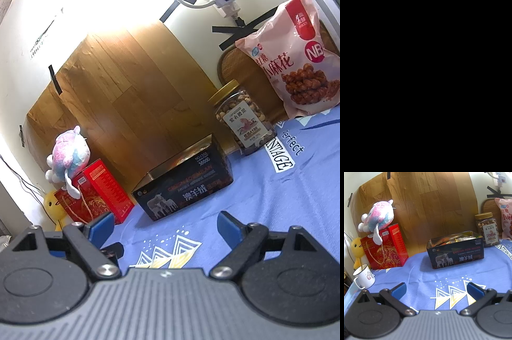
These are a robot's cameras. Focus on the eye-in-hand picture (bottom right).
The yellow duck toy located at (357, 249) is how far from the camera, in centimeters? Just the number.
42.1
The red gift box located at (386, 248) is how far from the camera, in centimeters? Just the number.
41.3
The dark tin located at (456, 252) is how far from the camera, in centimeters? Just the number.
31.4
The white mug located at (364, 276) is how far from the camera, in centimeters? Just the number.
33.3
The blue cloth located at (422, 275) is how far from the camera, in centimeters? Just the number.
32.7
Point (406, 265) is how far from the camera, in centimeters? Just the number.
42.6
